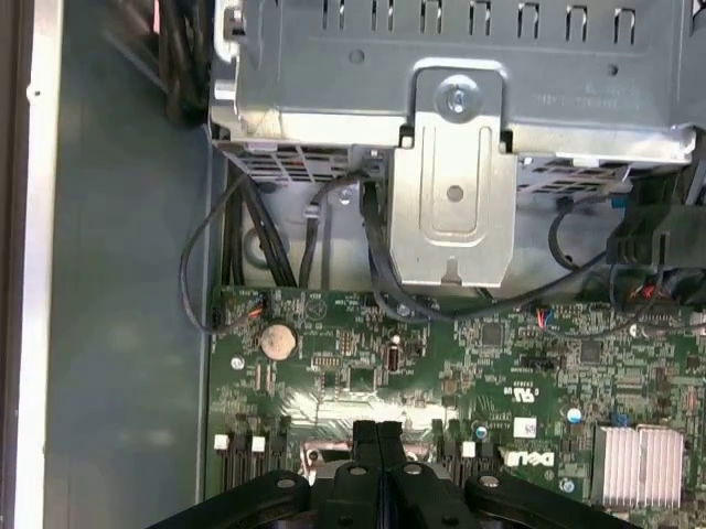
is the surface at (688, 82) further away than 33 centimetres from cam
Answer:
No.
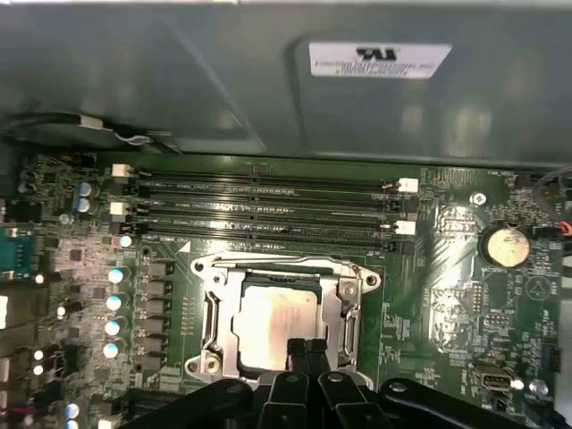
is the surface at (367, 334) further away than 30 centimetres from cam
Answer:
No.
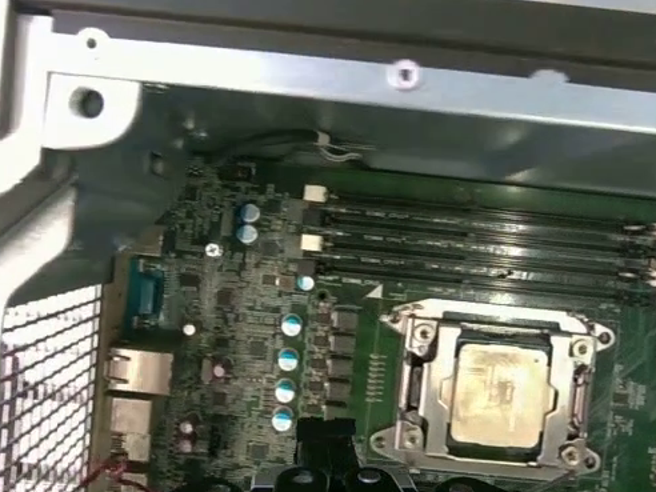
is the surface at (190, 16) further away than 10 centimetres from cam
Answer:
No.
